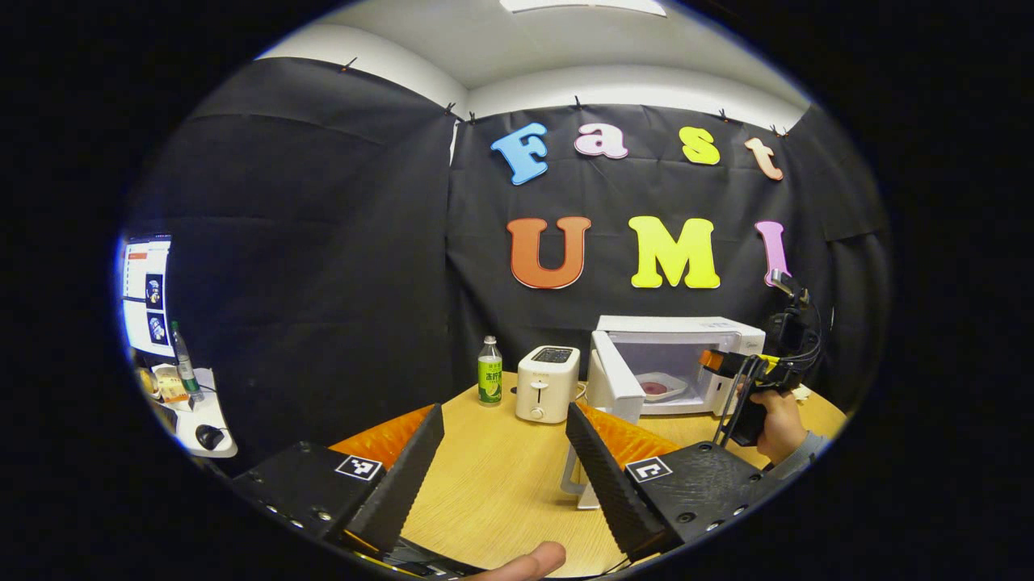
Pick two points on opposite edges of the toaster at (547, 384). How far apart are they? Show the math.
Real size ≈ 12.0 cm
Edge pixels: (517, 381), (574, 387)
Apparent size = √((574 − 517)² + (387 − 381)²) = 57 px
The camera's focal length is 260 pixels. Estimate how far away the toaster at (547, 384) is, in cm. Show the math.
Distance = focal length × real size / apparent size = 260 × 12.0 / 57 = 54.7 cm
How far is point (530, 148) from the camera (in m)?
0.92
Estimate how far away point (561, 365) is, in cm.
50.5
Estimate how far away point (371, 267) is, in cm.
74.2
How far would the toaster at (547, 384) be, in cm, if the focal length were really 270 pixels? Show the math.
Distance = focal length × real size / apparent size = 270 × 12.0 / 57 = 56.8 cm
